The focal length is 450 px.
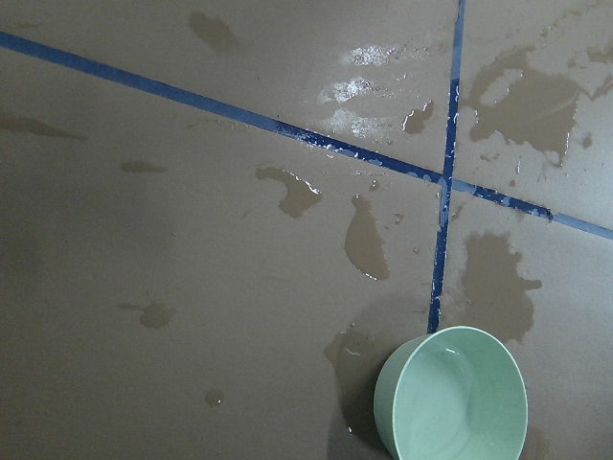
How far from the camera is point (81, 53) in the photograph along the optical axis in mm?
289

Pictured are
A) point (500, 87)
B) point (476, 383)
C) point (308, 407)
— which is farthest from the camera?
point (500, 87)

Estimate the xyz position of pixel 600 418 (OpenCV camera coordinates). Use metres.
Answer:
(0.278, 0.176, 0.420)

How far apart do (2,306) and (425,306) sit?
29.4cm

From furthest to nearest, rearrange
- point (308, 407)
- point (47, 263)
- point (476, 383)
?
point (476, 383) > point (308, 407) > point (47, 263)

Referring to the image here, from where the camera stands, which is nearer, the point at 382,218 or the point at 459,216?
the point at 382,218

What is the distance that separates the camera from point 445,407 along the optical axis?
352mm

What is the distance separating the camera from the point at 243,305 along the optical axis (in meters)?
0.308

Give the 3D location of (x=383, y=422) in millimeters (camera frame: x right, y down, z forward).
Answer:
(53, 132, 310)

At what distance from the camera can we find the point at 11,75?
10.70 inches

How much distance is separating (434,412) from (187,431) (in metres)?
0.188

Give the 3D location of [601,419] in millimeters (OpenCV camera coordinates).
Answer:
(279, 177, 420)

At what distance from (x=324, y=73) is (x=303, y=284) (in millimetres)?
169

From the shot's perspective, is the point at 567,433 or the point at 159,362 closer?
the point at 159,362

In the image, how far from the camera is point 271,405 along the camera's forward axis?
1.004 ft

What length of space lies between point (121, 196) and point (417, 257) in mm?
229

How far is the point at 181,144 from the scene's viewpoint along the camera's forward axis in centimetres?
30.6

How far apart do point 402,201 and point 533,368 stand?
194 mm

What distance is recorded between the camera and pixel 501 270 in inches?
15.68

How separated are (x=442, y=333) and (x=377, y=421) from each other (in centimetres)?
7.9

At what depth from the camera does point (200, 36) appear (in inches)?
12.67

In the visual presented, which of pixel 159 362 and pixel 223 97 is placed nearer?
pixel 159 362

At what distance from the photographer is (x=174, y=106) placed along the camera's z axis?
0.308 meters
